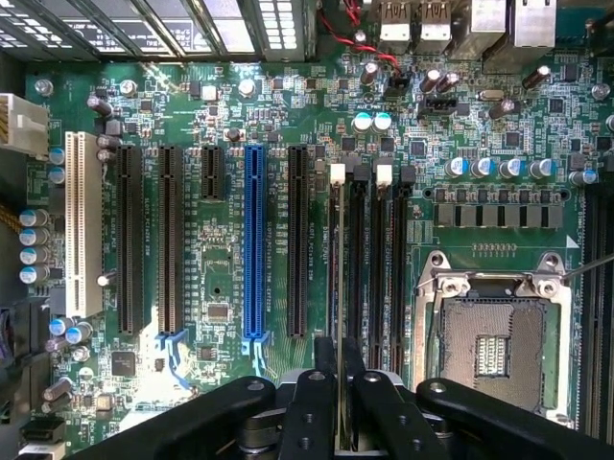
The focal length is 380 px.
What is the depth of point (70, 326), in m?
0.184
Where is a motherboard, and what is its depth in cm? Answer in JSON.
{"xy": [267, 208], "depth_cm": 18.5}
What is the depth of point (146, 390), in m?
0.189
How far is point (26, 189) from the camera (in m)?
0.187
